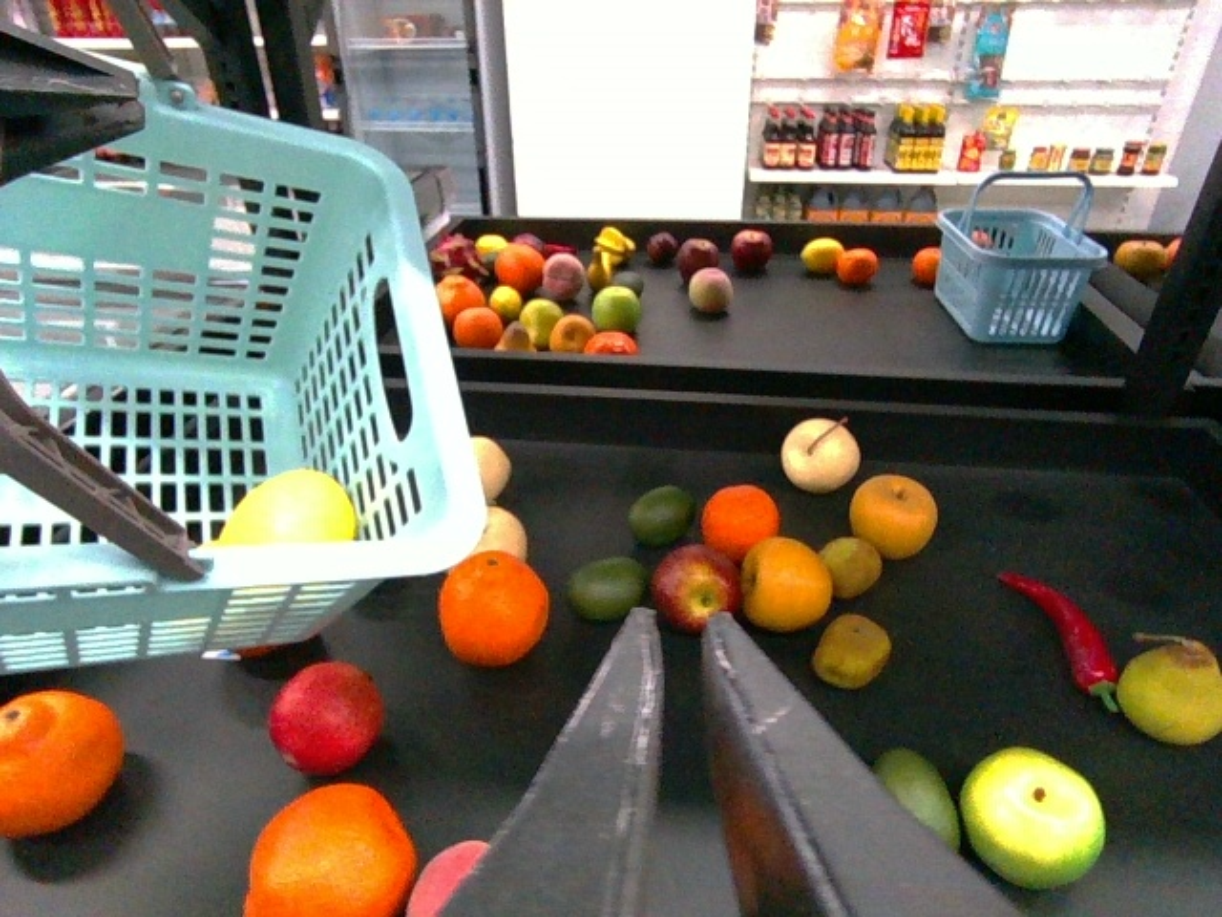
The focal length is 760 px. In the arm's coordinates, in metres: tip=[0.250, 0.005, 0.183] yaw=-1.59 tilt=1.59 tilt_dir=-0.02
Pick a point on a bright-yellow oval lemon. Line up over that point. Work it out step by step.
Bright-yellow oval lemon: at (287, 509)
Spot straight below the gripper: below the picture
Error right in the picture ≈ -0.194 m
Error up in the picture ≈ 0.279 m
Picture right, in the arm's axes = (cos(yaw), sin(yaw)) = (cos(-1.59), sin(-1.59)) = (-0.019, -1.000)
Picture up, in the arm's axes = (-sin(yaw), cos(yaw)) = (1.000, -0.019)
Move = error right × picture right + error up × picture up = -0.194 × (-0.019, -1.000) + 0.279 × (1.000, -0.019) = (0.283, 0.189) m
New position = tip + move = (0.250, 0.005) + (0.283, 0.189) = (0.533, 0.194) m
Length of the move = √(0.283² + 0.189²) = 0.340 m
Lined up before moving (within 0.02 m)? 0.340 ≥ 0.02, so no
